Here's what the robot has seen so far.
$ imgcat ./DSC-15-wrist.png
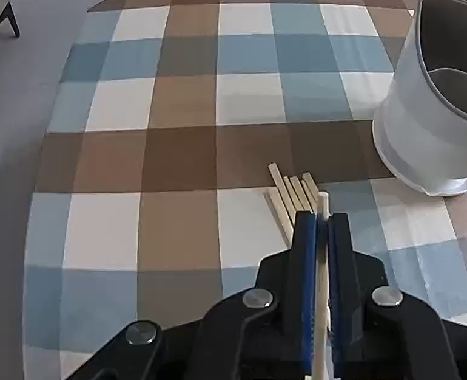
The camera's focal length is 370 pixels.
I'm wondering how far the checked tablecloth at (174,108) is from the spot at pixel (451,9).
~24.9 centimetres
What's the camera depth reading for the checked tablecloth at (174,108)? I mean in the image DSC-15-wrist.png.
~34.0 centimetres
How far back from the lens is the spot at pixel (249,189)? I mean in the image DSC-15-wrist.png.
~29.8 centimetres
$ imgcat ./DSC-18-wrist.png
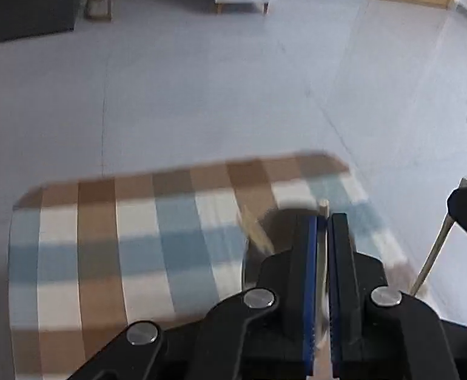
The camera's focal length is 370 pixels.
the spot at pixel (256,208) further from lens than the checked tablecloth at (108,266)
yes
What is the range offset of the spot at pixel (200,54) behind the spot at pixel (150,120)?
~29.0 centimetres
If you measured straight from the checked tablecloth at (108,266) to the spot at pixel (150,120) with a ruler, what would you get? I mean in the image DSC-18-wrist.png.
~79.6 centimetres
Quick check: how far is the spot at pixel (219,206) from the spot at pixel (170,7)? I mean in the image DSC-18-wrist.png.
~155.2 centimetres
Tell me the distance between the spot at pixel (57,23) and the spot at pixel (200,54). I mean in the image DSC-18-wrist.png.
~71.8 centimetres
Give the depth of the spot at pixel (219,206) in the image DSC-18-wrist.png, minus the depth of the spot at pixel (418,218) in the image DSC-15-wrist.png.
30.0 centimetres
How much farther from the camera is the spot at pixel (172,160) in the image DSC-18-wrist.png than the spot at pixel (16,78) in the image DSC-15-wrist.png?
25.4 centimetres
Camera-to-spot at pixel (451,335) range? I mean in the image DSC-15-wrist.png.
~6.9 centimetres
